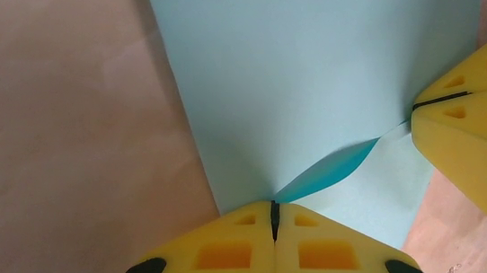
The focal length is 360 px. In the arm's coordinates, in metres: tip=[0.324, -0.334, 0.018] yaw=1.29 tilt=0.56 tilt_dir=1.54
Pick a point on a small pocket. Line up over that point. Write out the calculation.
Small pocket: pixel (328, 175)
Going straight down, the gripper lands at: (271, 216)
Offset right in the image ≈ 0.019 m
Offset up in the image ≈ 0.007 m
Image right, in the arm's axes = (cos(yaw), sin(yaw)) = (cos(1.29), sin(1.29)) = (0.277, 0.961)
Image up, in the arm's axes = (-sin(yaw), cos(yaw)) = (-0.961, 0.277)
Move = offset right · image right + offset up · image up = 0.019 · (0.277, 0.961) + 0.007 · (-0.961, 0.277) = (-0.001, 0.020) m
New position = tip + move = (0.324, -0.334) + (-0.001, 0.020) = (0.323, -0.314) m
Distance to move = √((-0.001)² + 0.020²) = 0.02002 m
Lined up before moving (within 0.02 m)? 0.02002 ≥ 0.02, so no
